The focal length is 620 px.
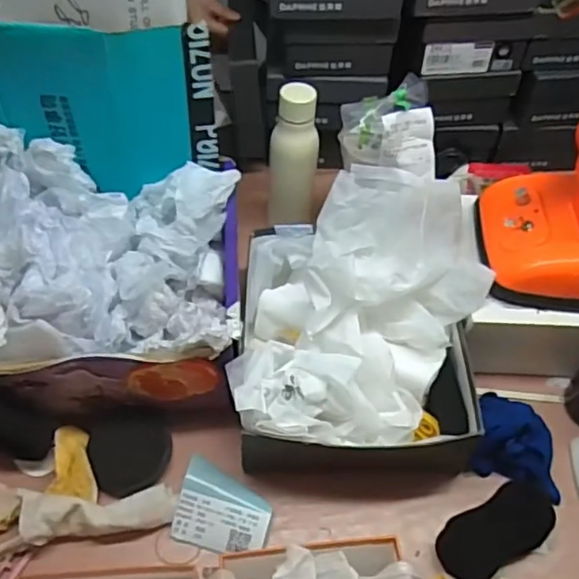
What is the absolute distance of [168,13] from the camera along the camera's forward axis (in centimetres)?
64.9

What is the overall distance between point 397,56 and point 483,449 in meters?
0.546

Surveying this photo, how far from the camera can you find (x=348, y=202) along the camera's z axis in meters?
0.797

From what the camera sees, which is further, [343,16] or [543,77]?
[543,77]

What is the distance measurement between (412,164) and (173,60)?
316 mm

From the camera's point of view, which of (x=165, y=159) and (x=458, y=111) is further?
(x=458, y=111)

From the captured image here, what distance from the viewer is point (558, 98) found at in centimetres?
94.4

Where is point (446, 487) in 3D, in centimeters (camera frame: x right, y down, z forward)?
(18.3, 23.1, 71.8)

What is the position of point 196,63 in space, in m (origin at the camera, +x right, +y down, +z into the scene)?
(-0.106, -0.258, 0.702)

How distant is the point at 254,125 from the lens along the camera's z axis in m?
0.956

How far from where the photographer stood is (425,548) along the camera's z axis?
0.658m

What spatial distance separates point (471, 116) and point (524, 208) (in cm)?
28.2

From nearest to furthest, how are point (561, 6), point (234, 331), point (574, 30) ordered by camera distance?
point (561, 6)
point (234, 331)
point (574, 30)

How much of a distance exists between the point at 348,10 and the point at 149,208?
14.59 inches

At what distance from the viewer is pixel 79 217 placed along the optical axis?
0.728m

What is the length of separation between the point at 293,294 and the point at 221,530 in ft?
0.937

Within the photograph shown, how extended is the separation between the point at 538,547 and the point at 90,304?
53.6 centimetres

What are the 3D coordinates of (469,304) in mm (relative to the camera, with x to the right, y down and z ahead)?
(210, 17, 717)

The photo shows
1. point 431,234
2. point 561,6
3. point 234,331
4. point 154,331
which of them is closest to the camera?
point 561,6

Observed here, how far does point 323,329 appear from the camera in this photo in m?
0.714

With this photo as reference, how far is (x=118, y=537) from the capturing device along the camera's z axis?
2.122 ft

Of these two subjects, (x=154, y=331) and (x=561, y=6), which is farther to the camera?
(x=154, y=331)

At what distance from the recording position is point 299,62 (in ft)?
2.858
